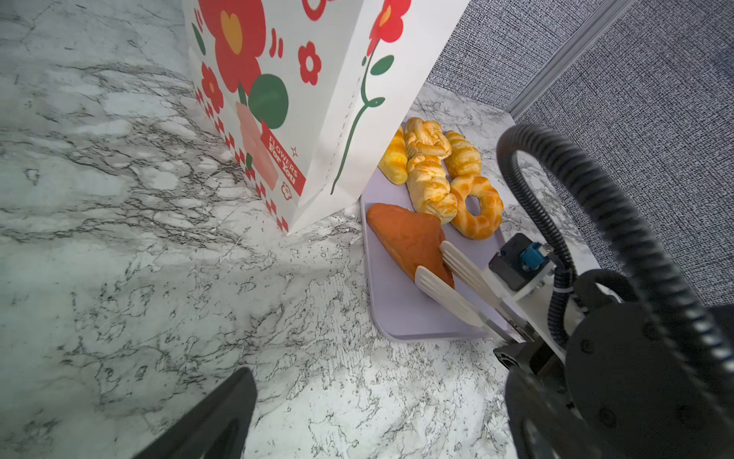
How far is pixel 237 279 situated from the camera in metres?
0.244

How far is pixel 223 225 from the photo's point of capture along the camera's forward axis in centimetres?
26.0

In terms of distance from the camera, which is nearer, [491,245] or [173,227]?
[173,227]

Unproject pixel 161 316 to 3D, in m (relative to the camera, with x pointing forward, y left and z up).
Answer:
(0.207, 0.176, -0.061)

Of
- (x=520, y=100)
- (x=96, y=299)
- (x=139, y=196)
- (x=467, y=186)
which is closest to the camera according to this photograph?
(x=96, y=299)

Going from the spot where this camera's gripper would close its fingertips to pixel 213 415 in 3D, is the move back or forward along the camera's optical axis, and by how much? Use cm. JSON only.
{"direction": "back", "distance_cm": 2.2}

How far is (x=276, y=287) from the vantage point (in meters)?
0.256

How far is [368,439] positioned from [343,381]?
0.168 feet

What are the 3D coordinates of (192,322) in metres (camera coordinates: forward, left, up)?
(0.215, 0.156, -0.068)

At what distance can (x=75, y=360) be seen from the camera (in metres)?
0.177

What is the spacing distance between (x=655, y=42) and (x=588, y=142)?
213mm

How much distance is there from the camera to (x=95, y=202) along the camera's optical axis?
0.726 feet

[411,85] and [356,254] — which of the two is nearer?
[411,85]

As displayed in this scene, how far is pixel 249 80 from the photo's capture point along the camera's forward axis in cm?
20.9

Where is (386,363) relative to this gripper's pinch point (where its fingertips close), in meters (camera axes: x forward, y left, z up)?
(0.179, -0.009, -0.076)

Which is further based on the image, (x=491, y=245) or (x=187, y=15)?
(x=491, y=245)

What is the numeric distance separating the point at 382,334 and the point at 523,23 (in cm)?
75.6

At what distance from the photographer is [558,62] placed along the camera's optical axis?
71.5cm

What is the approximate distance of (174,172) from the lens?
26.2cm

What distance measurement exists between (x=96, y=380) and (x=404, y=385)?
0.247 meters

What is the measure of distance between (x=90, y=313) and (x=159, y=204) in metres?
0.097

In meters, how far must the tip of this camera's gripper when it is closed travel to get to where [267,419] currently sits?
0.170

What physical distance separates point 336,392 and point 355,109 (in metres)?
0.230

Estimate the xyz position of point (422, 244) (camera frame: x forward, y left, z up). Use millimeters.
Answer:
(335, -57, -12)

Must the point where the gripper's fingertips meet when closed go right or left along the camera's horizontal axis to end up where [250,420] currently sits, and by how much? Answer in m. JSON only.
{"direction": "left", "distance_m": 0.046}

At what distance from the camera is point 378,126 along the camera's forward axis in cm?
23.2

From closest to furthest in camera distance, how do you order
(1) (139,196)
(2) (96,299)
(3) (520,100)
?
(2) (96,299), (1) (139,196), (3) (520,100)
